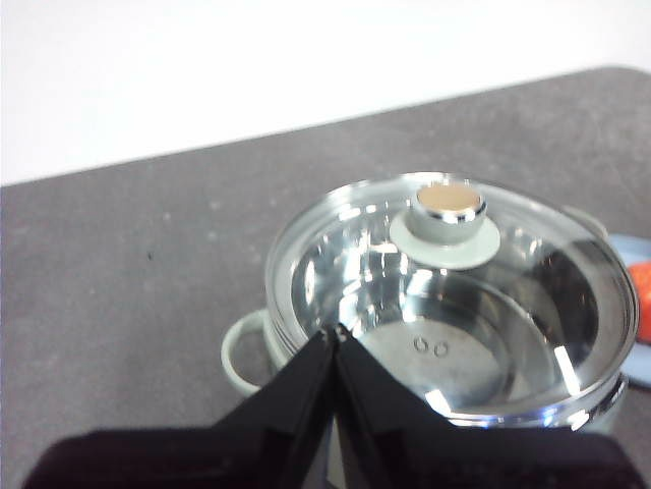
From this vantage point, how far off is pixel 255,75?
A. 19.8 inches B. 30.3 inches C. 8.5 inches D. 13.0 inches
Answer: B
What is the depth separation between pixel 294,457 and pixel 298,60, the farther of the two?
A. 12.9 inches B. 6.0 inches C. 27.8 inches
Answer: C
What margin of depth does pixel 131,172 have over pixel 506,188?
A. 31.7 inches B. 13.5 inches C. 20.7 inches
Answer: B
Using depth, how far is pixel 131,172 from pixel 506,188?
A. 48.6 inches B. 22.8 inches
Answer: B
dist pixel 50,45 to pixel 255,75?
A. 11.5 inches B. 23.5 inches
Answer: A
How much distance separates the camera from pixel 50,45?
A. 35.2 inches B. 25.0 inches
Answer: B
